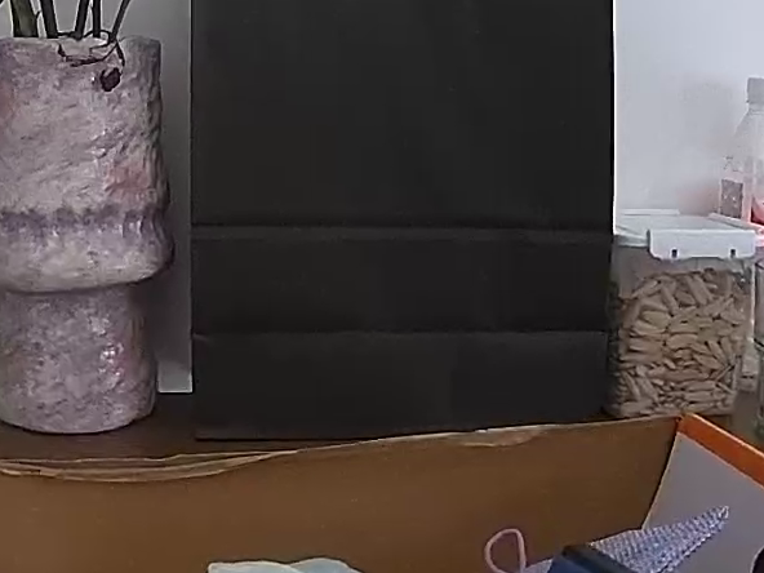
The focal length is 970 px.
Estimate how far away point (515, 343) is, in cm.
56.5
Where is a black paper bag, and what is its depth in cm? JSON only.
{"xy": [402, 72], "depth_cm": 54.6}
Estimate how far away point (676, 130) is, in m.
0.647
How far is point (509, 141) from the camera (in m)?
0.544
